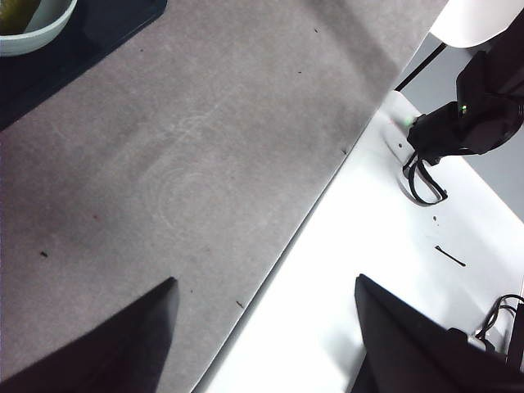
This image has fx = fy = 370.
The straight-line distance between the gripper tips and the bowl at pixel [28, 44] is 26cm.
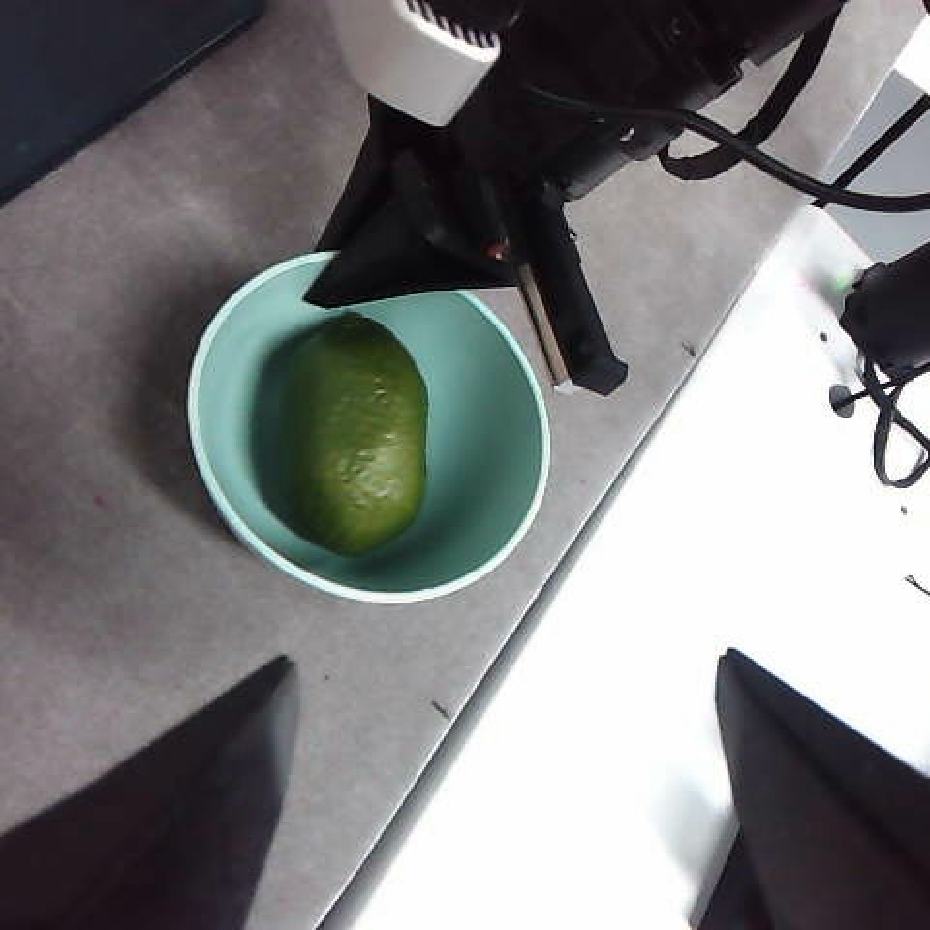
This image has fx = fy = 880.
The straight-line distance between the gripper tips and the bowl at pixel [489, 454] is 21cm.
